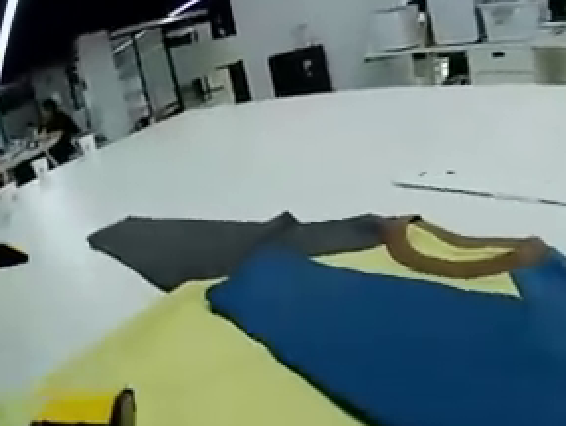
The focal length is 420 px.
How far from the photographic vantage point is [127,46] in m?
5.577

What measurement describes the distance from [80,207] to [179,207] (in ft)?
1.085

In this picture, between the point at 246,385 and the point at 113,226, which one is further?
the point at 113,226

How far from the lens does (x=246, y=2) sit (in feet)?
10.010

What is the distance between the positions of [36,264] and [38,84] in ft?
19.117

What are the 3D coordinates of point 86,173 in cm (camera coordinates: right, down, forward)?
(-59.6, -11.2, 115.2)

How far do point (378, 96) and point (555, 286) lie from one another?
911 mm

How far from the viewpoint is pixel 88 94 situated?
210.06 inches

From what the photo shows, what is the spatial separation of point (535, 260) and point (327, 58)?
2731 millimetres

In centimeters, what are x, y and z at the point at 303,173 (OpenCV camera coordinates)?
(3.0, -5.6, 59.8)

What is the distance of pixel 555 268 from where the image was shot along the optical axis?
24.4cm

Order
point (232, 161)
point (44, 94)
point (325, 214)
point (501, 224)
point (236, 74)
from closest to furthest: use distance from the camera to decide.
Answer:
point (501, 224)
point (325, 214)
point (232, 161)
point (236, 74)
point (44, 94)

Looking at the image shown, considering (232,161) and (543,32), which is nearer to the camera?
(232,161)

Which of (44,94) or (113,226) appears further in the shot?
(44,94)

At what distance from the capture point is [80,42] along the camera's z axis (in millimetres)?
5114

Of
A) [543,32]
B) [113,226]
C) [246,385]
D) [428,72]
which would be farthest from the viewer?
[428,72]

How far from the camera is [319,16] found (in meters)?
2.681

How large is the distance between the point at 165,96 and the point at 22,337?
6.080 m

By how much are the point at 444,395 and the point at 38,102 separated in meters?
6.331

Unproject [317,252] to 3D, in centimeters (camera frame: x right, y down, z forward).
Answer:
(3.1, 3.5, 37.0)

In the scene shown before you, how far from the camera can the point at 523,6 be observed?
180.8 centimetres

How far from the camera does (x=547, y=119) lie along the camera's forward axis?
0.564 metres

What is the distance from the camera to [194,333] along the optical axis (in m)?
0.304
